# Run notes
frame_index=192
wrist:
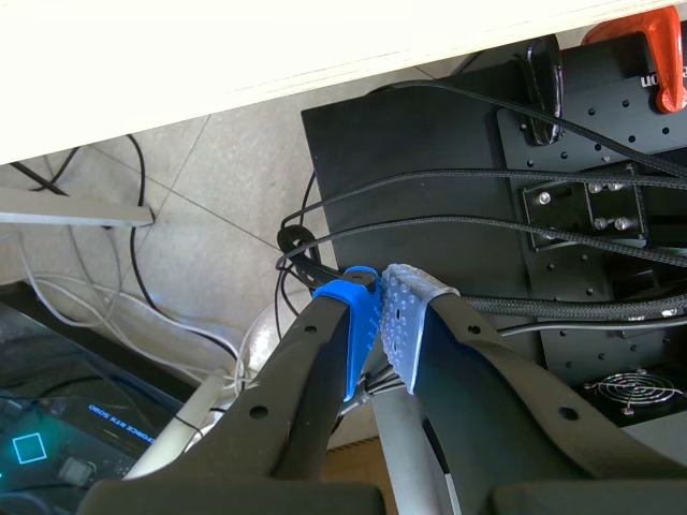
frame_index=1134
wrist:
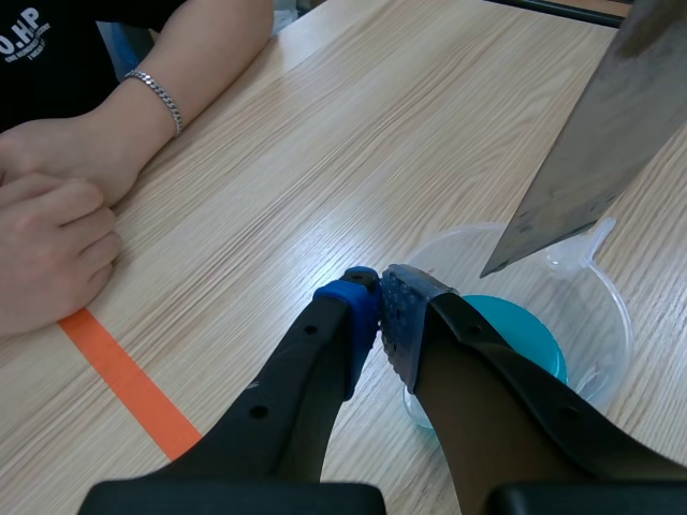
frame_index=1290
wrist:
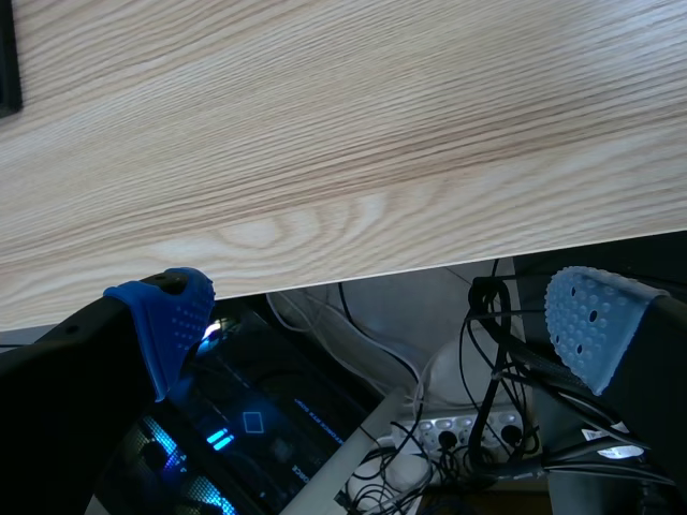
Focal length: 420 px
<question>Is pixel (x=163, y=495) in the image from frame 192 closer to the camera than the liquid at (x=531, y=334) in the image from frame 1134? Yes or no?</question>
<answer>Yes.</answer>
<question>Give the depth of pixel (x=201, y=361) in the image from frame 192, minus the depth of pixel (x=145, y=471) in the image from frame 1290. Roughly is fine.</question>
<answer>28 centimetres.</answer>
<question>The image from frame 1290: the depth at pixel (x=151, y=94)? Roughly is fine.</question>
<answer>~22 centimetres.</answer>
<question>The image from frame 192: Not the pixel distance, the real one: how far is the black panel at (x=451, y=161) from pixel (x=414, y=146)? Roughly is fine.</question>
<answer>~3 centimetres.</answer>
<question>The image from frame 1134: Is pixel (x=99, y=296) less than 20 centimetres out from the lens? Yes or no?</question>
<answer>No.</answer>
